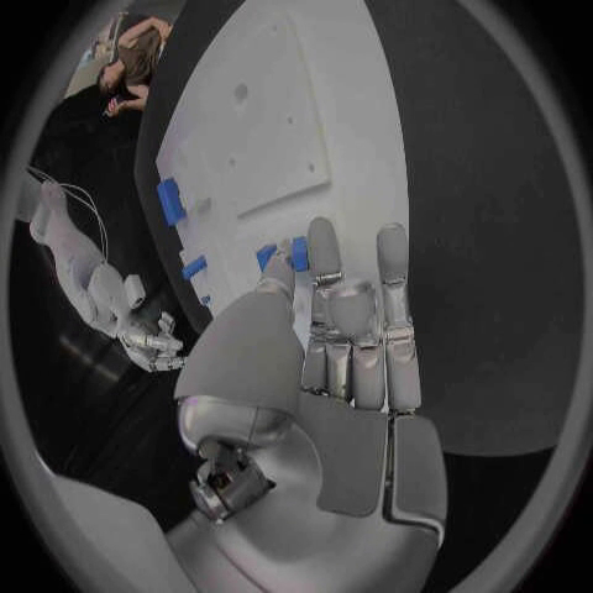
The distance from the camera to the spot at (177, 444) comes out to 22.9 inches.
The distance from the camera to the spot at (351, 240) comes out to 5.2 inches.
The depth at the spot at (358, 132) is 3.6 inches.
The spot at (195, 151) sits 6.1 inches from the camera.
